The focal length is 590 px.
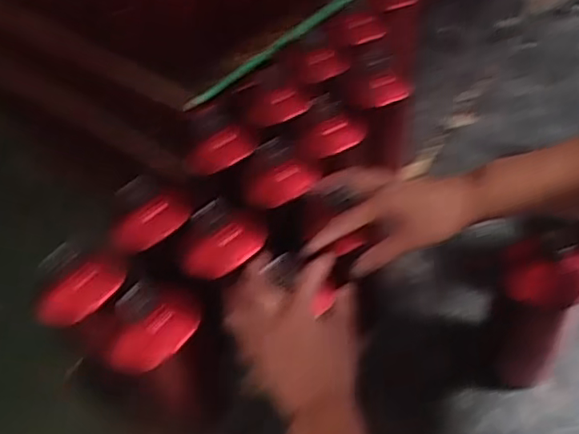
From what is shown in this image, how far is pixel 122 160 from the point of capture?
4.679 ft

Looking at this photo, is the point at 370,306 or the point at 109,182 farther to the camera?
the point at 109,182

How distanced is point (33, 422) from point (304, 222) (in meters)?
1.719

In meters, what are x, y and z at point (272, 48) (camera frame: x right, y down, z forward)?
(-0.031, -0.313, 1.095)

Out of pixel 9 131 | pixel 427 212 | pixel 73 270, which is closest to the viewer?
pixel 427 212

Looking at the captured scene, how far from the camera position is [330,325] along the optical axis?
1.579 feet

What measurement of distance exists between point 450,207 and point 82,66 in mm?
896

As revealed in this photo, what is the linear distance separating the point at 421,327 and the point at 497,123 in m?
0.390

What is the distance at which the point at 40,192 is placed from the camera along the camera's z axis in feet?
5.370

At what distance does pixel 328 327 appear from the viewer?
479mm

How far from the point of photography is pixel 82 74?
1.174 meters

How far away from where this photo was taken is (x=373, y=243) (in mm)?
537

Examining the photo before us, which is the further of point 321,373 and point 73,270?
point 73,270

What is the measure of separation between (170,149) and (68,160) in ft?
1.166

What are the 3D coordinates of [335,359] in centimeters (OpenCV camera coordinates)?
(3.6, 11.0, 45.4)

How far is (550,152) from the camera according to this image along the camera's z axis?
1.541 ft

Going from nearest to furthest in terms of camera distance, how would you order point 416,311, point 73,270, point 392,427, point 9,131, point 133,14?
point 73,270 < point 392,427 < point 416,311 < point 133,14 < point 9,131

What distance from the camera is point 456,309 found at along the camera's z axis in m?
0.695

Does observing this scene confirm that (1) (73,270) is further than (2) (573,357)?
No

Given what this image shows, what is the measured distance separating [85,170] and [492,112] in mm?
1023

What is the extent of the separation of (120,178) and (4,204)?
1.443 ft

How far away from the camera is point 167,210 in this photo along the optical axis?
24.06 inches

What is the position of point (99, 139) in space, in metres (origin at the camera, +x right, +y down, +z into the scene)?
(-0.436, -0.178, 1.376)
